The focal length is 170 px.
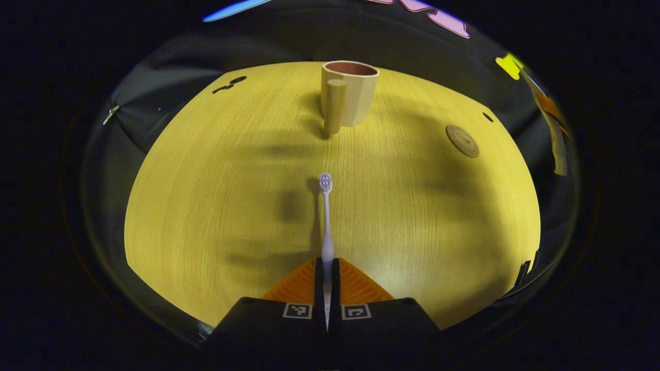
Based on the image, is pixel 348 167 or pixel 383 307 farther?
pixel 348 167

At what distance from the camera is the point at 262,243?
0.156 meters

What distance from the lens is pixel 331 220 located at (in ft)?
0.558

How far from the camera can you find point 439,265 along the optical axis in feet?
0.484

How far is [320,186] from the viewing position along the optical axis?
167 millimetres

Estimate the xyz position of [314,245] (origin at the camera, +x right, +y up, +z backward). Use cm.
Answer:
(-1.5, -6.4, -15.8)

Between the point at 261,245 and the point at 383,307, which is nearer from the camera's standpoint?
the point at 383,307

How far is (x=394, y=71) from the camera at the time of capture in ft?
1.185

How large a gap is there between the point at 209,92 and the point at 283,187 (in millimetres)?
448

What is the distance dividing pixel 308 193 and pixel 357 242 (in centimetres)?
8.1

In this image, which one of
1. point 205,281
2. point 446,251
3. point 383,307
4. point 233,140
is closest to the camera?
point 383,307

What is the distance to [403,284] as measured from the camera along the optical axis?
0.140 m

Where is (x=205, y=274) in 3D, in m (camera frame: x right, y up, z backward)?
(-0.147, -0.115, -0.129)

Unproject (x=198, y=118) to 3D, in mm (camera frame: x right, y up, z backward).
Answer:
(-285, 177, -244)

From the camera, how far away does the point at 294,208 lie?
0.175m

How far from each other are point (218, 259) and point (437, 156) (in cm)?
34.1

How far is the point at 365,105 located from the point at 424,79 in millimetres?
434

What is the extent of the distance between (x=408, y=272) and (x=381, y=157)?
16.7 cm

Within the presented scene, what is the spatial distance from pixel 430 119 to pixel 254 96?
14.47 inches

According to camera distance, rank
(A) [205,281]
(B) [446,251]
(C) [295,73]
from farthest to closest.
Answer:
1. (C) [295,73]
2. (B) [446,251]
3. (A) [205,281]

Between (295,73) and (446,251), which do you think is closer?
(446,251)

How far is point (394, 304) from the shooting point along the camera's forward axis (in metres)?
0.061

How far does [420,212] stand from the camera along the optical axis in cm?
17.7
